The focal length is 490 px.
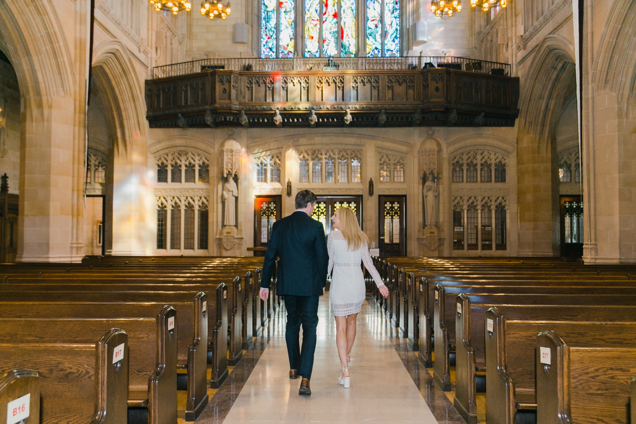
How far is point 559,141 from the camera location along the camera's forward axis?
15102mm

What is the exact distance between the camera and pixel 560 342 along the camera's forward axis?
2.25m

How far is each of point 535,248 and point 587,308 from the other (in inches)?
447

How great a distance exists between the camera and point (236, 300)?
5.50 metres

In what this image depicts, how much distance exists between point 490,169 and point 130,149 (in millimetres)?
11032

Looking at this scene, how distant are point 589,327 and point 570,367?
85 centimetres

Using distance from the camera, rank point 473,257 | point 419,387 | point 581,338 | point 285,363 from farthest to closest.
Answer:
point 473,257 → point 285,363 → point 419,387 → point 581,338

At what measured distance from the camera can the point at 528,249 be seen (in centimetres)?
1434

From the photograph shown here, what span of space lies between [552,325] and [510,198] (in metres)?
12.8

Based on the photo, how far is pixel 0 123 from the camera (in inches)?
485

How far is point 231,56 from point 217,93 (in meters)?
3.73

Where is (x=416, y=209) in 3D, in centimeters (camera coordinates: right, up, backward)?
(300, 9, -1489)

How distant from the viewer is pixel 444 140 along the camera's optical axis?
14977 millimetres

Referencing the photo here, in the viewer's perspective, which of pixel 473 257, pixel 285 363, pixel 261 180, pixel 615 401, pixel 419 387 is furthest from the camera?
pixel 261 180

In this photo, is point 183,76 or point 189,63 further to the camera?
point 189,63

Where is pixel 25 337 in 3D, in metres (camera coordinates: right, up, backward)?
(-1.77, -0.76, -2.97)

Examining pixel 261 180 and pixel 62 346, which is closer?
pixel 62 346

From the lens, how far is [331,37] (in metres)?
17.5

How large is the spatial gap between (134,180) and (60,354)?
43.2 feet

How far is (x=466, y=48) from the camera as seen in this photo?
16.6 meters

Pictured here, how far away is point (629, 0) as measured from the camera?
8.70 metres

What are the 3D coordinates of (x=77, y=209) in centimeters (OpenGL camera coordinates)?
(-497, 5, -1013)

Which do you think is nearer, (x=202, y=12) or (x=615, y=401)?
(x=615, y=401)
